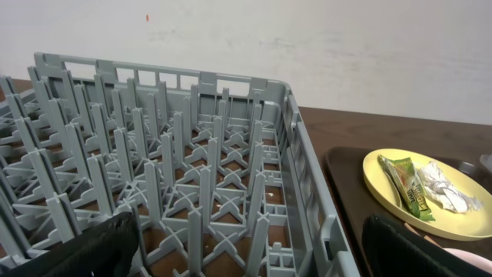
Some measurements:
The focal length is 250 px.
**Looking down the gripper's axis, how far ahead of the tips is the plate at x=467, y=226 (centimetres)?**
17.3 centimetres

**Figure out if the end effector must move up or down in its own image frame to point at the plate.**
Down

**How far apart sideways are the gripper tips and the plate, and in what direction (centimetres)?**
Right by 29.0 centimetres

